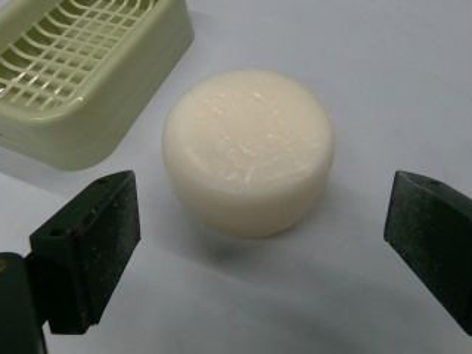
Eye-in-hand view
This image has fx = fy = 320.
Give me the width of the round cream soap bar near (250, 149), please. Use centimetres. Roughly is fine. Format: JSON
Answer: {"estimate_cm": 6}
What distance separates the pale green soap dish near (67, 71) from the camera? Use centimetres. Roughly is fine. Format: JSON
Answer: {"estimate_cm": 17}
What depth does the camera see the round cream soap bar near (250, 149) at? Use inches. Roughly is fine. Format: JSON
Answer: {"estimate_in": 4}
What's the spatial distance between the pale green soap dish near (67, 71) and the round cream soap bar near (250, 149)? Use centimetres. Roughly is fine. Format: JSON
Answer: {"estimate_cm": 12}
